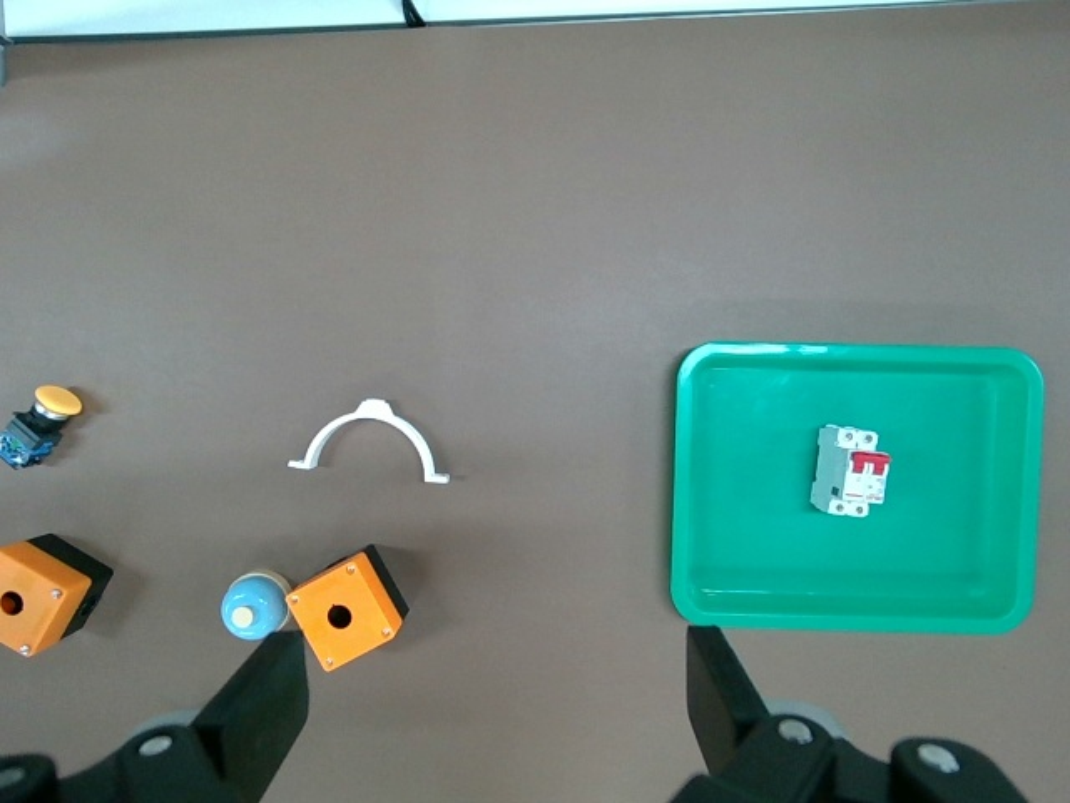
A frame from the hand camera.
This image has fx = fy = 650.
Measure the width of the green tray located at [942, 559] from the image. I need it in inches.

12.9in.

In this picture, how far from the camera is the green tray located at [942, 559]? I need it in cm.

61.0cm.

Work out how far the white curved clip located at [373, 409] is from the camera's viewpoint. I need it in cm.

60.8cm.

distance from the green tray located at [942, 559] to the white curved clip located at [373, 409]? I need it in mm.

557mm.

